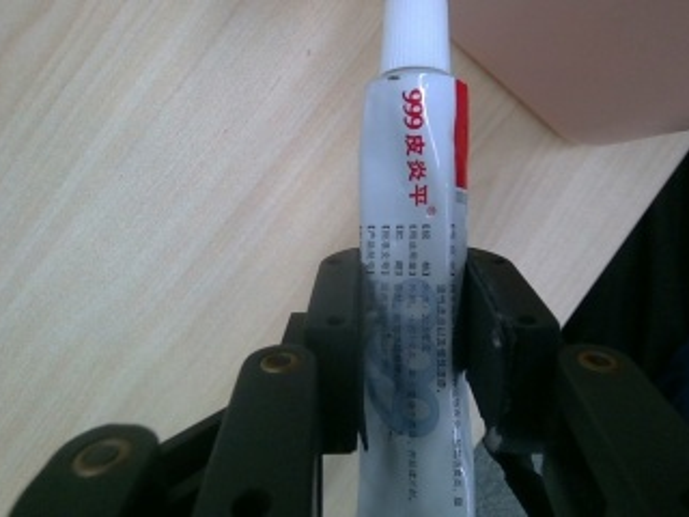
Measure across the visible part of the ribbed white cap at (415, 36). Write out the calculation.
Real size ≈ 1.4 cm
Endpoints: (384, 36), (448, 36)
Size in pixels = 448 - 384 = 64 px
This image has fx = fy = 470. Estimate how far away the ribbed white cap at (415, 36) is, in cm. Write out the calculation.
Distance = focal length * real size / size in pixels = 470 * 1.4 / 64 = 10.3 cm
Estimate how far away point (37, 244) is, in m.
0.173
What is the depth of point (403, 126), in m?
0.094
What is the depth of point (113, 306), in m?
0.181
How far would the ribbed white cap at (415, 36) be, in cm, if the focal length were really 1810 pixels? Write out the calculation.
Distance = focal length * real size / size in pixels = 1810 * 1.4 / 64 = 39.6 cm
